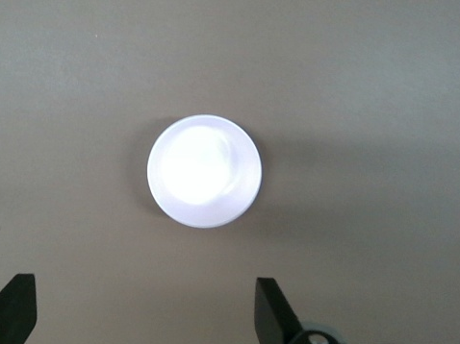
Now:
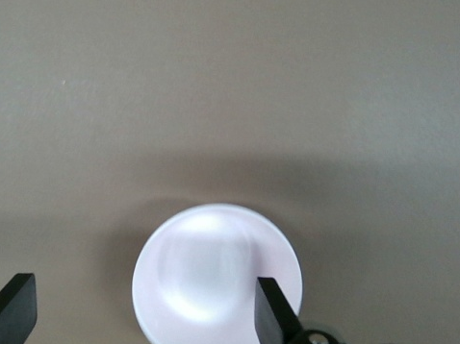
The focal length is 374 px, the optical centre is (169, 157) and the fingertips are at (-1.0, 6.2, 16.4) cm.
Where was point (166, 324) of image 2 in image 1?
[172, 203]
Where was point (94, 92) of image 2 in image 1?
[119, 42]
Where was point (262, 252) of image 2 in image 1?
[237, 151]
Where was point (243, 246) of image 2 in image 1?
[224, 148]
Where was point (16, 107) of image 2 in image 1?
[63, 55]
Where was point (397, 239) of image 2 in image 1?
[334, 145]
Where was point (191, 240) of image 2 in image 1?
[186, 145]
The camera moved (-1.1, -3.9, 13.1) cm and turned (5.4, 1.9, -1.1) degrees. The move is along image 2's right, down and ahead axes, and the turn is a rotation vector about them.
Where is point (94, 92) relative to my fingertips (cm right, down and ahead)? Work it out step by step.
Match in image 1: (119, 42)
Lens distortion: small, but the parallax is too slight for a reliable depth
Depth by eye ≈ 29.4 cm
Right of the camera = (x − centre x) × depth / focal length = (94 − 169) × 29.4 / 374 = -5.9 cm
Down from the camera = (y − centre y) × depth / focal length = (92 − 157) × 29.4 / 374 = -5.1 cm
From the fingertips = (right, down, depth) − fingertips = (-5.9, -5.1, 29.4) − (-1.0, 6.2, 16.4) = (-4.9, -11.3, 13.0) cm
Between the fingers? no
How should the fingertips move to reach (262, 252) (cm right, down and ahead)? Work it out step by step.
Match in image 1: (237, 151)
Lens distortion: small
Corrected for the turn = (237, 151) rotated by (-5.4, -1.9, 1.1) degrees = (224, 187)
Shift in y = 187 − 252 = -65 px
Pixels from centre = 187 − 157 = 30 px
Depth = (focal length × move down − pixels from centre × move ahead) / shift = (374 × (-3.9) − 30 × 13.1) / (-65) = (-1458.6 − 393) / (-65) = -1851.6 / (-65) = 28.5 cm
Right of the camera = (x − centre x) × depth / focal length = (262 − 169) × 28.5 / 374 = 7.1 cm
Down from the camera = (y − centre y) × depth / focal length = (252 − 157) × 28.5 / 374 = 7.2 cm
From the fingertips = (right, down, depth) − fingertips = (7.1, 7.2, 28.5) − (-1.0, 6.2, 16.4) = (8.1, 1.0, 12.1) cm
Between the fingers? no
